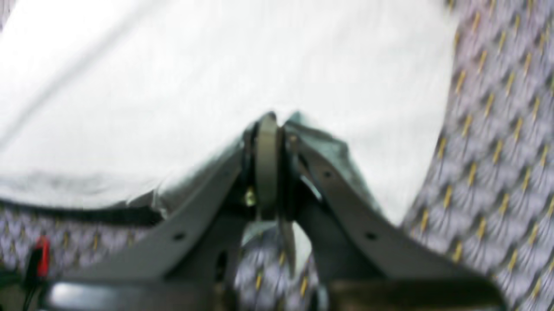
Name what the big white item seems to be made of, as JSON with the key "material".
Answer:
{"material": "fabric"}
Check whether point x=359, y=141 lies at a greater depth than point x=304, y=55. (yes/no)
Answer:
No.
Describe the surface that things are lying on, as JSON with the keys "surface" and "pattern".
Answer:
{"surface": "patterned covering, possibly a cloth", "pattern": "repeating grey or purplish shapes with pale and yellowish marks"}
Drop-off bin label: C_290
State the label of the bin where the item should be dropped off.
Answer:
The drop-off bin is labelled C_290.
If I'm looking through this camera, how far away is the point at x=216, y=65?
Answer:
That's 10.7 in.
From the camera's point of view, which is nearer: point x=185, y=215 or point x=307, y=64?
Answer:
Looks like point x=185, y=215.
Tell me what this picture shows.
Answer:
A blurry close view shows dark gripper fingers at a large piece of white cloth-like material lying on a patterned surface.
